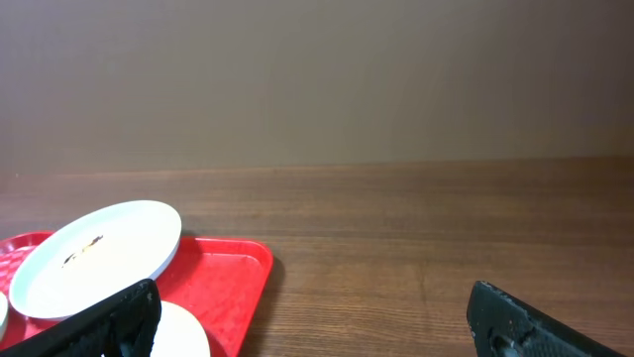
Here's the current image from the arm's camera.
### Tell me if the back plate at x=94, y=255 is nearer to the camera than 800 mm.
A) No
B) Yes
B

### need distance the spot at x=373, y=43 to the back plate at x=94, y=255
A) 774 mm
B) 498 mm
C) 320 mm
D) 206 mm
B

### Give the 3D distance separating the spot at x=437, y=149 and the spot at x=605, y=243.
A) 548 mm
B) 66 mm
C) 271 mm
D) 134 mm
C

